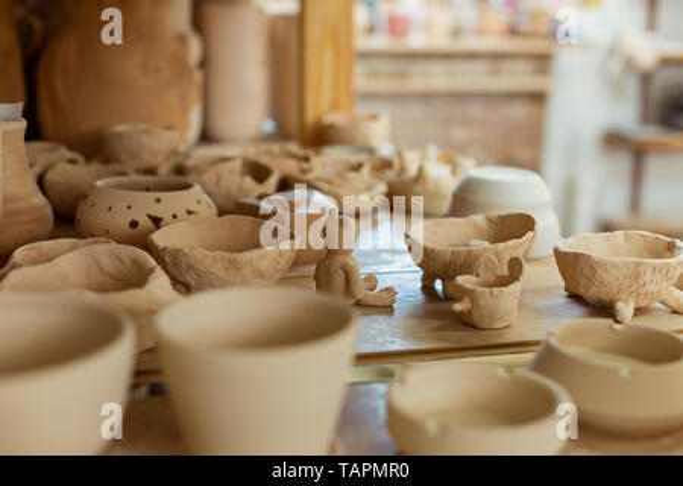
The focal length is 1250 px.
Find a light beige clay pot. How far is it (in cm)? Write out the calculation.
Location: (257, 369)
Endpoints: (163, 366), (346, 372)
Size in the image = sqrt((346 - 163)^2 + (372 - 366)^2) = 183 px
Physical size: about 11.5 cm
Distance from the camera = focal length * physical size / size in the image = 1250 * 11.5 / 183 = 78.6 cm
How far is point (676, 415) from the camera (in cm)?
85.9
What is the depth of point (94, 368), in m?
0.771
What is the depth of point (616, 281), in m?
1.056
